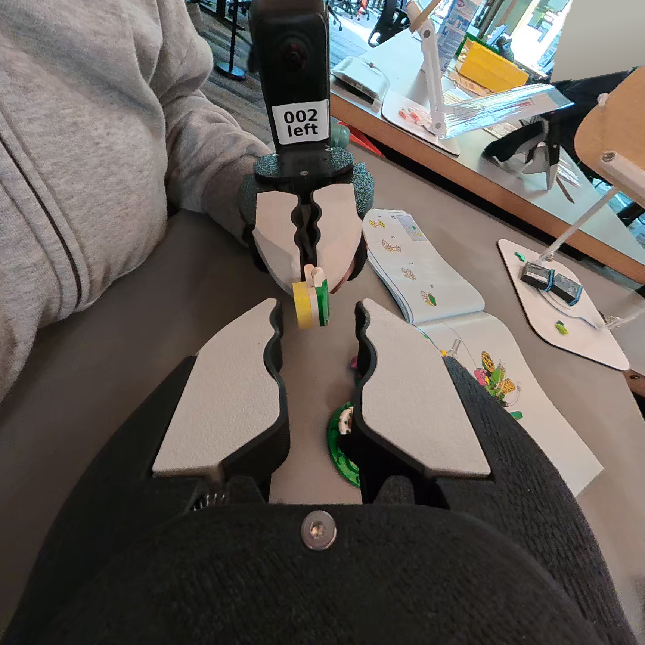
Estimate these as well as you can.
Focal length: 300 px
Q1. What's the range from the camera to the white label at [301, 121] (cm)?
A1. 21 centimetres

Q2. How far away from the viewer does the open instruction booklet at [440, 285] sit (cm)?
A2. 37 centimetres

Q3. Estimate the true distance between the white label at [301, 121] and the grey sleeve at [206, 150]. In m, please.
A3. 0.11 metres

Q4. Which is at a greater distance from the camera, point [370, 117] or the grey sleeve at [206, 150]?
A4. point [370, 117]

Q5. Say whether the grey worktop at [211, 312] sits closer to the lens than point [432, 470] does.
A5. no

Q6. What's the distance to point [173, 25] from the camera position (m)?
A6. 0.22 metres

